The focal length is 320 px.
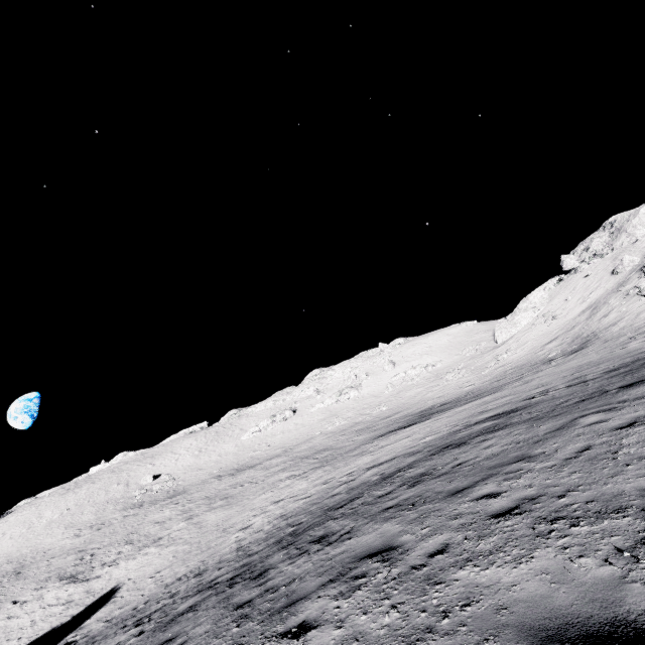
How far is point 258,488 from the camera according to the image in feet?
111

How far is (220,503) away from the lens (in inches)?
1364

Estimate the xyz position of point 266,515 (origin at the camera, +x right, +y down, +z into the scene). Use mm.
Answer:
(-3835, 13231, 22109)

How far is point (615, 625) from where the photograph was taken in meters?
2.57

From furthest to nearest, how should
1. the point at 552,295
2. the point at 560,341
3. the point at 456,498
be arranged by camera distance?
1. the point at 552,295
2. the point at 560,341
3. the point at 456,498

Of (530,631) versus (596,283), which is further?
(596,283)

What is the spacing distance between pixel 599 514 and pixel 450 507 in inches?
111

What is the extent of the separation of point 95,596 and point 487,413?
102ft

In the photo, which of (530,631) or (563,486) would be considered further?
(563,486)

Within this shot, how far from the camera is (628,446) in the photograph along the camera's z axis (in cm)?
602

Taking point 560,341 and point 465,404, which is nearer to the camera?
point 465,404

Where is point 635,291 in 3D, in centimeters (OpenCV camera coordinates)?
(3448, -339, 3553)

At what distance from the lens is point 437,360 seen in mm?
65438

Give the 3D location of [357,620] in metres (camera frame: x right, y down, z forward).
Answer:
(0.46, 3.90, 4.22)

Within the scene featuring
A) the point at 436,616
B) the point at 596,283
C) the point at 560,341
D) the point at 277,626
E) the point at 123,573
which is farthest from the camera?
the point at 596,283

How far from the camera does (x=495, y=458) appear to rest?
9.02 metres

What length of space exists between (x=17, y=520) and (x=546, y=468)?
84287mm

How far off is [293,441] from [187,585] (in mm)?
43591

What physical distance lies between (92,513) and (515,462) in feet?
216

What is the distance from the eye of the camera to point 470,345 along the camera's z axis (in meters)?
64.8

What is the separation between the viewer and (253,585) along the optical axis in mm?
8336

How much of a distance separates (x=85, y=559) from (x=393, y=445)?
1364 inches

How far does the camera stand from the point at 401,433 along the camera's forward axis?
2617 centimetres
